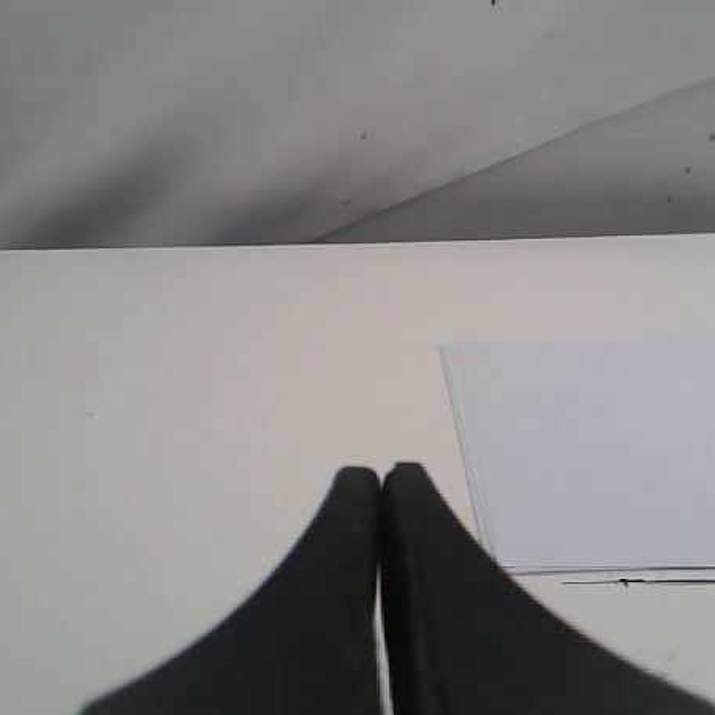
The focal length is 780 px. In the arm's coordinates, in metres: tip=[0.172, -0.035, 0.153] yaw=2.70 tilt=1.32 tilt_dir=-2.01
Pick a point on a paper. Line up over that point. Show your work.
Paper: pixel (662, 451)
Where the gripper would land: below the picture
Gap right in the picture ≈ 0.164 m
Gap up in the picture ≈ 0.252 m
Picture right, in the arm's axes = (cos(yaw), sin(yaw)) = (cos(2.70), sin(2.70)) = (-0.904, 0.427)
Picture up, in the arm's axes = (-sin(yaw), cos(yaw)) = (-0.427, -0.904)
Move = gap right * picture right + gap up * picture up = 0.164 * (-0.904, 0.427) + 0.252 * (-0.427, -0.904) = (-0.256, -0.158) m
Target = tip + move = (0.172, -0.035) + (-0.256, -0.158) = (-0.084, -0.193) m
Distance to move = sqrt((-0.256)^2 + (-0.158)^2) = 0.301 m
Lined up before moving (within 0.02 m)? 0.301 >= 0.02, so no
